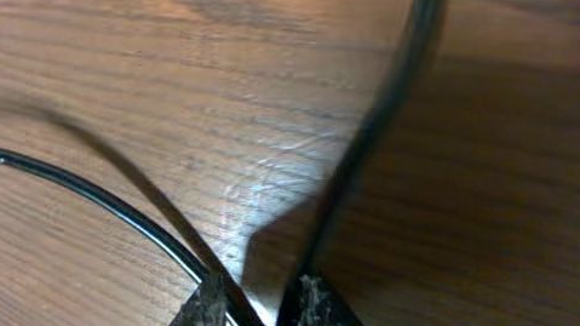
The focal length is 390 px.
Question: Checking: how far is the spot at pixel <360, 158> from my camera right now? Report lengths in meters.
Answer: 0.091

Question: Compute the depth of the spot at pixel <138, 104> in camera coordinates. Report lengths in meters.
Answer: 0.109

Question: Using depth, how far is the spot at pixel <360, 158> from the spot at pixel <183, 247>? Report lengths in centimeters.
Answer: 5.6

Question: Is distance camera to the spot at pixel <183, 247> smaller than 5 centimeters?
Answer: nope

